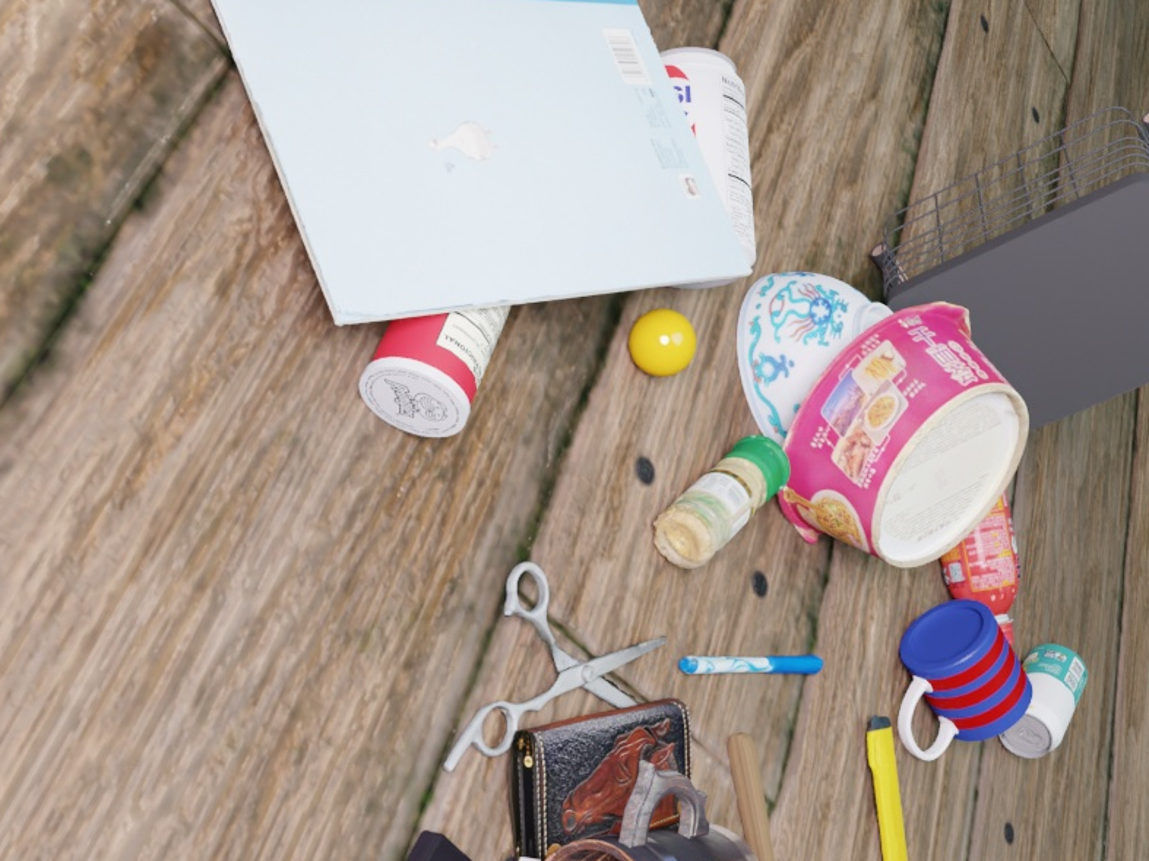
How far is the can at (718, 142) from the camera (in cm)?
82.6
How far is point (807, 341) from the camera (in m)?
0.892
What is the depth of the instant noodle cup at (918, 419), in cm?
88.4
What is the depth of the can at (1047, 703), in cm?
112.2
